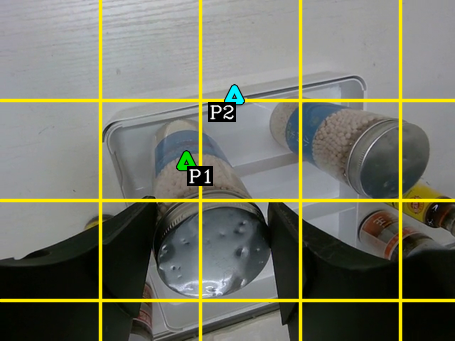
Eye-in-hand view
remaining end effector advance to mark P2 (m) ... 0.154
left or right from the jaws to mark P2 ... right
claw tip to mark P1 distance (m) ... 0.036
